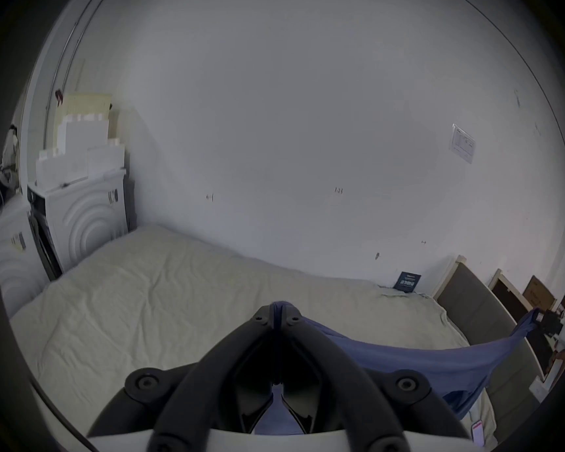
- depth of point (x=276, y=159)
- The camera is 843 millimetres from point (x=276, y=159).
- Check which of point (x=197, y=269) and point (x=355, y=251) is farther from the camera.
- I think point (x=355, y=251).
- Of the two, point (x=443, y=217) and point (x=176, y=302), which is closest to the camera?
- It's point (x=176, y=302).
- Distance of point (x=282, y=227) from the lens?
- Somewhere near 962 millimetres.
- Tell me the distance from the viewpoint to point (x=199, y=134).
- It's 832 millimetres away.
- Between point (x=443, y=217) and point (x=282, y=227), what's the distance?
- About 944 millimetres.
